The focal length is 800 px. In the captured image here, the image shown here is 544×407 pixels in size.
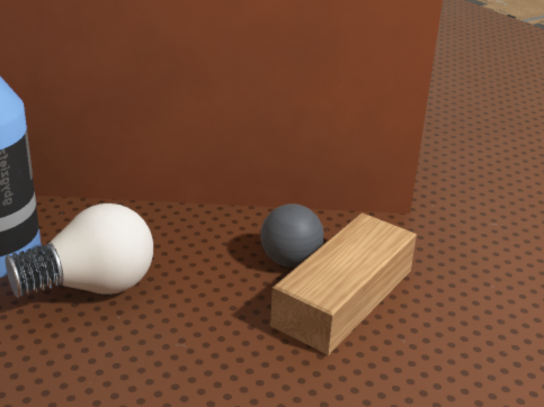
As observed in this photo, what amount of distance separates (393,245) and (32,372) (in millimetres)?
219

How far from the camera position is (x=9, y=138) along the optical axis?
0.454 metres

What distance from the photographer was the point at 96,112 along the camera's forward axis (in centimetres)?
53.8

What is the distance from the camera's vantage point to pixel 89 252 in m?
0.449

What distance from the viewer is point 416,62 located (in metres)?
0.515

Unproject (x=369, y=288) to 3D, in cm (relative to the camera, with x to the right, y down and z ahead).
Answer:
(5.6, 4.8, 46.3)

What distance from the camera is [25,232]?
0.490 m

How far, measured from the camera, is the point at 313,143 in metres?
0.547

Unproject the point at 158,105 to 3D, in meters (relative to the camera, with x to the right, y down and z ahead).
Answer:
(-0.076, -0.066, 0.534)

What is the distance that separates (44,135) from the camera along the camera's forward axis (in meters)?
0.548

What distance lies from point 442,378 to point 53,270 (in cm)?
22.1

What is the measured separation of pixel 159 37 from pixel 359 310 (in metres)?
0.213

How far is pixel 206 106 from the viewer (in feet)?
1.750

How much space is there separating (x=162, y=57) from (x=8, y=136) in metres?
0.117

